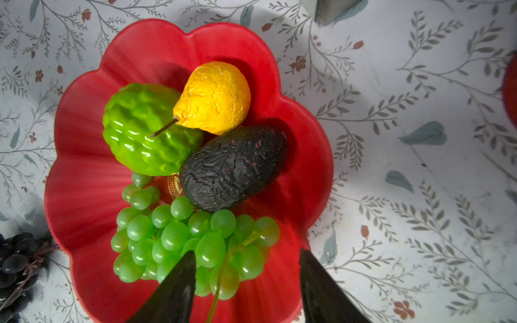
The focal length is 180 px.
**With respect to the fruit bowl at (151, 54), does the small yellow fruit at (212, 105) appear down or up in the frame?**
down

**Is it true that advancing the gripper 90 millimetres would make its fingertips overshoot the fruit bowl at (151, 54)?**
no

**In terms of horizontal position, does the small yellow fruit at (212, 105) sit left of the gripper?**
yes

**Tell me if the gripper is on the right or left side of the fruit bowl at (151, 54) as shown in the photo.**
right

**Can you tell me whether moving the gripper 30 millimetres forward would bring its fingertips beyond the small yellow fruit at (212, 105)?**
no

